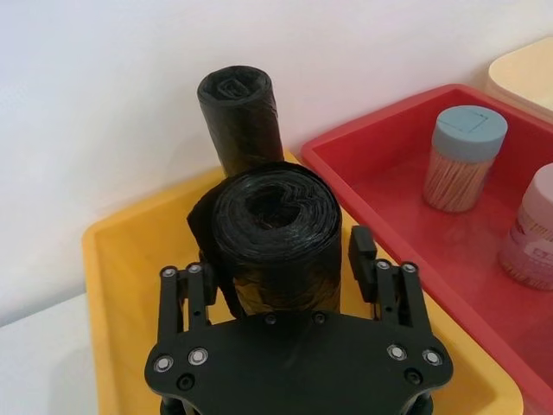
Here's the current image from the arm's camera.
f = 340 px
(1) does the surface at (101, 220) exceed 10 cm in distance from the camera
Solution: Yes
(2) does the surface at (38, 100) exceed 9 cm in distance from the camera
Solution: Yes
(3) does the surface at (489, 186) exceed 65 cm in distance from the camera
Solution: No
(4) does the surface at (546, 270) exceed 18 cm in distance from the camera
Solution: Yes
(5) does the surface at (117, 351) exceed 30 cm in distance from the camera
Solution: No
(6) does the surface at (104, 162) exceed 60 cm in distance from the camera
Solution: No
